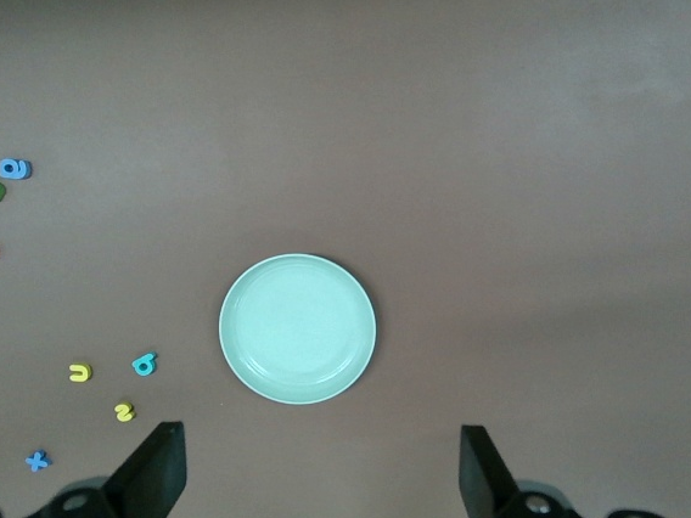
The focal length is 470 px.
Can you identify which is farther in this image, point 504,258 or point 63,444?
point 63,444

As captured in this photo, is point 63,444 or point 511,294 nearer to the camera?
point 511,294

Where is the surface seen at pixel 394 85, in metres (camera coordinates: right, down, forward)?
(0.060, -0.211, 0.572)

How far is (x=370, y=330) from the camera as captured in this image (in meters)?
0.601

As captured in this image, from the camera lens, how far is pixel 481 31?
1.838 ft

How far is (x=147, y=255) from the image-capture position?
0.614 m

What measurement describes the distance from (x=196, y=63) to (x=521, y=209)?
0.440 meters

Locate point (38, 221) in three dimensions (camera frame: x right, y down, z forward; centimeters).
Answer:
(-39.4, -4.8, 61.0)

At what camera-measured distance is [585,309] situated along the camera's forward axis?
60.9cm

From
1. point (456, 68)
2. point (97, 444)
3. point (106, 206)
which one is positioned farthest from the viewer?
point (97, 444)

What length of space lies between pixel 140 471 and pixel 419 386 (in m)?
0.547

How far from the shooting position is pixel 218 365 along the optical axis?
2.083ft

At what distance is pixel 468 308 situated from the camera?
61.3 cm

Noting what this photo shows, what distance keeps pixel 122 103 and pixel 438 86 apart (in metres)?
0.388

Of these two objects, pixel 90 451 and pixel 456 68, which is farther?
pixel 90 451

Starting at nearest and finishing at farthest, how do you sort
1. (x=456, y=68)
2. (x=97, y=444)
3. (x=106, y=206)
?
1. (x=456, y=68)
2. (x=106, y=206)
3. (x=97, y=444)

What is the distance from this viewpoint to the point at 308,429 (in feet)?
2.120

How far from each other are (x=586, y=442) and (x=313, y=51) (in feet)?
2.074

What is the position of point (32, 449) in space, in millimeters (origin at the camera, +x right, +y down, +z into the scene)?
(-438, 267, 661)

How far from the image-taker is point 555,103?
1.872ft

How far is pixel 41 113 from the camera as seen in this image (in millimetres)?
588

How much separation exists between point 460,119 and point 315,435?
460 millimetres

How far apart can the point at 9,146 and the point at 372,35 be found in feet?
1.547
